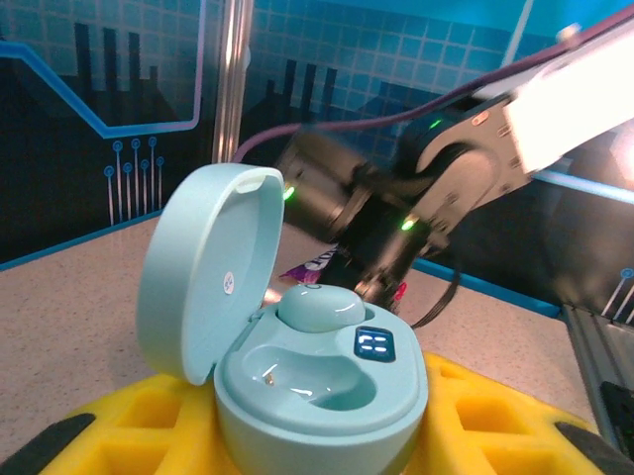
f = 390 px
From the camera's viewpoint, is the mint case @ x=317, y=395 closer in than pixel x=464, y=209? yes
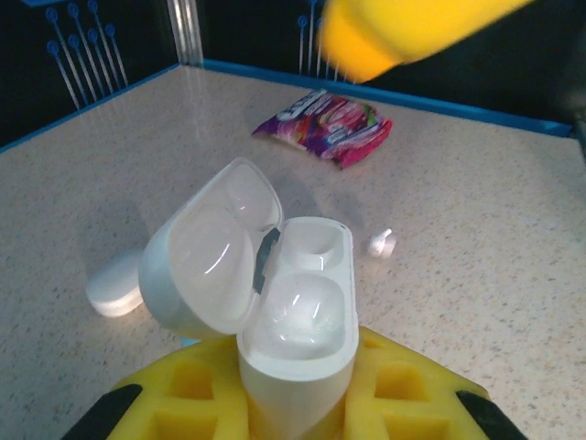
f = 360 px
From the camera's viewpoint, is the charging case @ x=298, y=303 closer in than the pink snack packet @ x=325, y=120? yes
